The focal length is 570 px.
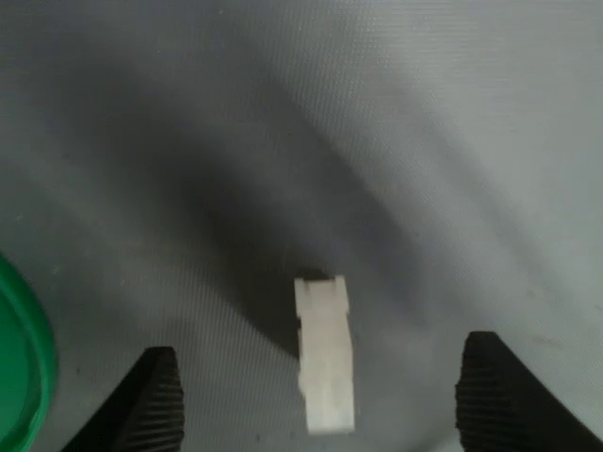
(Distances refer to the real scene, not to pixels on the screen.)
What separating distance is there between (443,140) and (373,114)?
0.051 ft

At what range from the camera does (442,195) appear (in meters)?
0.122

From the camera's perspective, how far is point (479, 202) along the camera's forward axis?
0.123m

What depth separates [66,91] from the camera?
4.30 inches

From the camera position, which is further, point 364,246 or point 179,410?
point 364,246

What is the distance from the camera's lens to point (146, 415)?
0.090m

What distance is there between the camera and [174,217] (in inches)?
4.73

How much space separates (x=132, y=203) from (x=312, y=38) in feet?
0.161

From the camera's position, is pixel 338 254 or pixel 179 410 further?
pixel 338 254

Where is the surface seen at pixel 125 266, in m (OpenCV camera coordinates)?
(-0.038, 0.008, 0.124)

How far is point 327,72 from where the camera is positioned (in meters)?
0.111

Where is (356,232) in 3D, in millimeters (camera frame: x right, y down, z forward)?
(12, 1, 124)

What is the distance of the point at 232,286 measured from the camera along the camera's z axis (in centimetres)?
12.7

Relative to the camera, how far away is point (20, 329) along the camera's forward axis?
12.5 cm

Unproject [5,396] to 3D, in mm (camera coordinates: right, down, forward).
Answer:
(-68, 39, 131)

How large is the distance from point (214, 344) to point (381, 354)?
0.039 m

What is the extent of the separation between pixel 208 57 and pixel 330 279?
53 millimetres

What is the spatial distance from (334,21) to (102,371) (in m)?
0.093

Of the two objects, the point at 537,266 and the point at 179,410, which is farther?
the point at 537,266

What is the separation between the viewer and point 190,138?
0.114 m

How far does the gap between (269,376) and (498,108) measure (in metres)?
0.079
